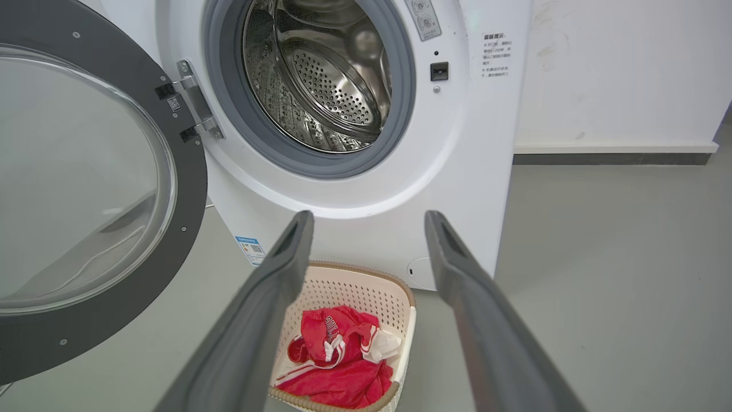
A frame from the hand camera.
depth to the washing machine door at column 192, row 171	50.0cm
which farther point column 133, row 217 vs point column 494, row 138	point column 133, row 217
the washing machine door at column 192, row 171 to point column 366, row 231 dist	33.5cm
